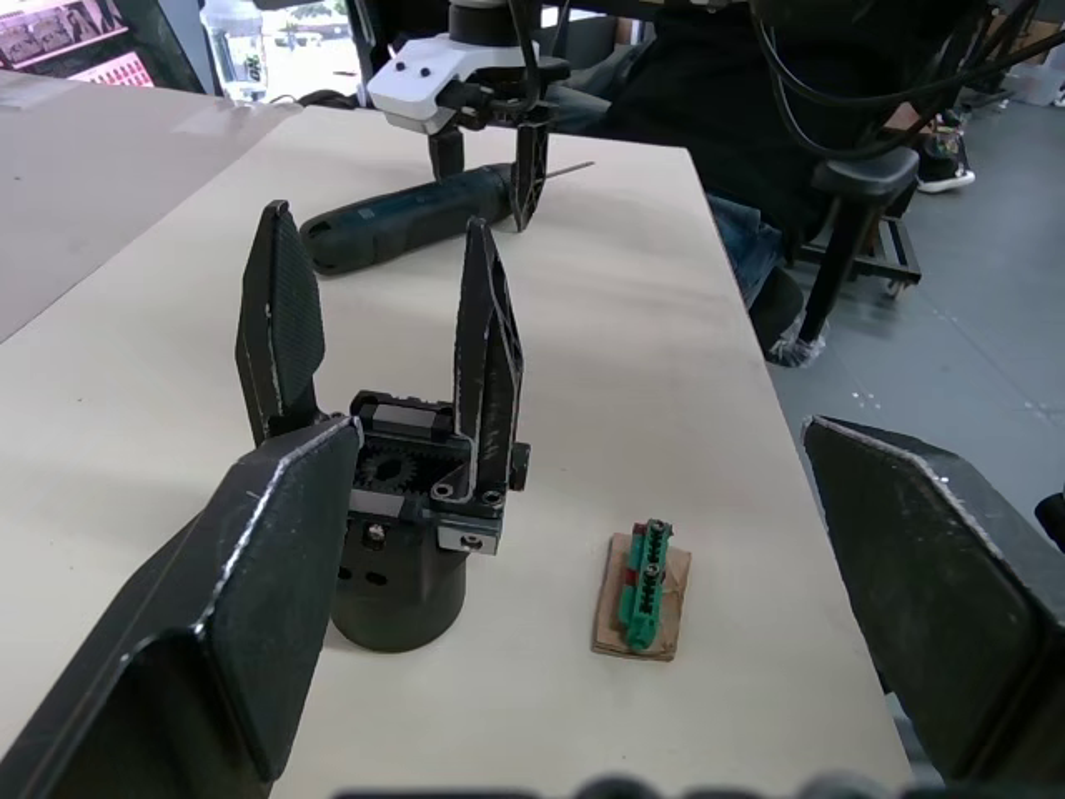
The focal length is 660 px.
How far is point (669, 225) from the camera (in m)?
0.50
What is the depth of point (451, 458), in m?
0.20
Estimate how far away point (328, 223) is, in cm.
38.0
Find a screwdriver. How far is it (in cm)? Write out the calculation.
Location: (371, 232)
Edges: (402, 190), (419, 247)
Size in the image = sqrt((419 - 402)^2 + (247 - 190)^2) = 59 px
Physical size ≈ 3.7 cm
Distance from the camera = focal length * physical size / size in the image = 660 * 3.7 / 59 = 41.4 cm
